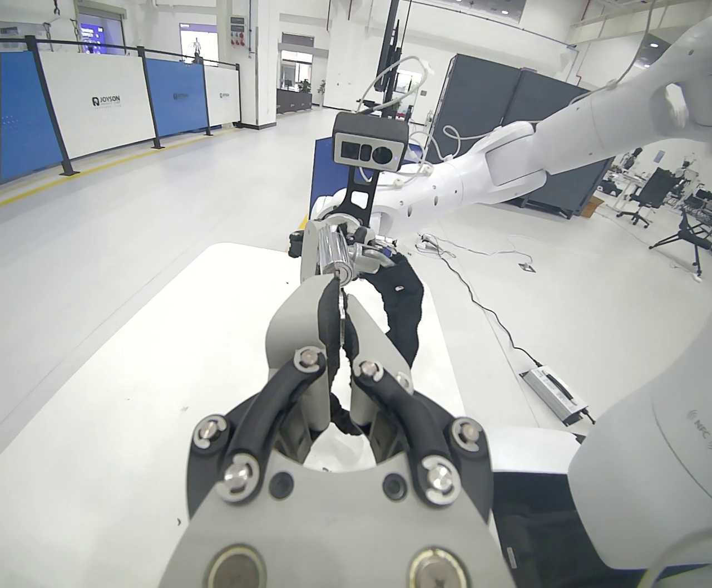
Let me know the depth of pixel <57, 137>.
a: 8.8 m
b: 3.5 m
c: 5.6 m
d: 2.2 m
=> d
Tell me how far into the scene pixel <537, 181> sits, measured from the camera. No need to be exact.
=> 0.4 m
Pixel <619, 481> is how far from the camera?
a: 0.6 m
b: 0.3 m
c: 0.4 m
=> b
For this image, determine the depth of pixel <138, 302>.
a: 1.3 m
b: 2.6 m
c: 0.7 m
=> a
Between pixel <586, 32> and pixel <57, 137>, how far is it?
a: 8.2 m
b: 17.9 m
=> a
